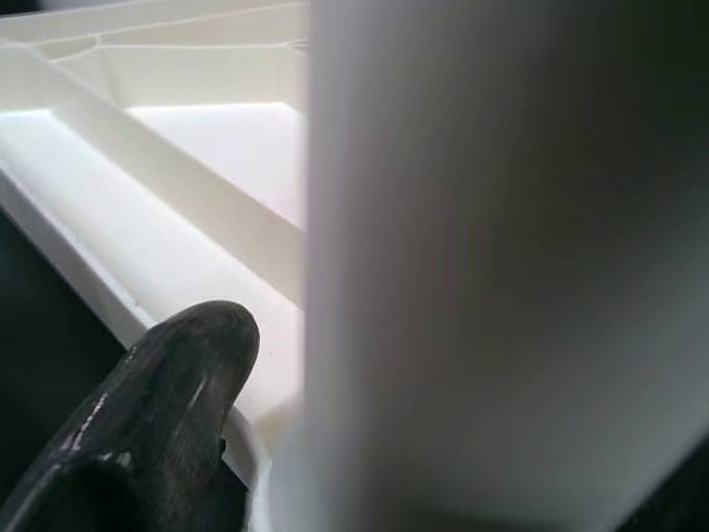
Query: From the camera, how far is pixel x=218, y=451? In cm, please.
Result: 8.8 cm
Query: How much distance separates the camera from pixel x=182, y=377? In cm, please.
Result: 6.7 cm
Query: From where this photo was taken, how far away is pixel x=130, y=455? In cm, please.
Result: 5.7 cm
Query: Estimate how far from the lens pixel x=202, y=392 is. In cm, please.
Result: 7.0 cm
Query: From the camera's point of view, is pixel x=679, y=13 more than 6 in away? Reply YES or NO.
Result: NO
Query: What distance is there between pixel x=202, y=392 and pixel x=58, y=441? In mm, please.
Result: 23 mm
